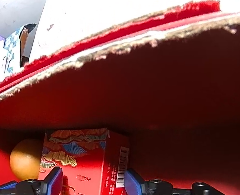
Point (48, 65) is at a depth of 8.5 cm.
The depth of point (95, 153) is 15.6 cm.
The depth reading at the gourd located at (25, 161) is 18.7 cm.
